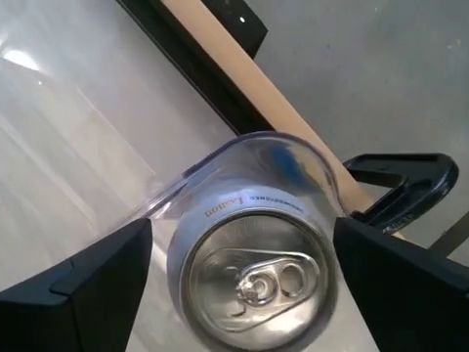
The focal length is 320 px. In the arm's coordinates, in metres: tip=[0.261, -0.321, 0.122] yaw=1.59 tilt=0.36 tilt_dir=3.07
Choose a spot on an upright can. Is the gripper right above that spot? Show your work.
Upright can: at (252, 276)
Where the gripper would land: (247, 229)
Gap right in the picture ≈ 0.000 m
Gap up in the picture ≈ -0.010 m
Picture right, in the arm's axes = (cos(yaw), sin(yaw)) = (cos(1.59), sin(1.59)) = (-0.019, 1.000)
Picture up, in the arm's axes = (-sin(yaw), cos(yaw)) = (-1.000, -0.019)
Move = gap right × picture right + gap up × picture up = 0.000 × (-0.019, 1.000) + (-0.010) × (-1.000, -0.019) = (0.010, 0.000) m
Target = tip + move = (0.261, -0.321) + (0.010, 0.000) = (0.271, -0.321) m
Length of the move = √(0.010² + 0.000²) = 0.010 m
Lined up (within 0.02 m)? 0.010 < 0.02, so yes
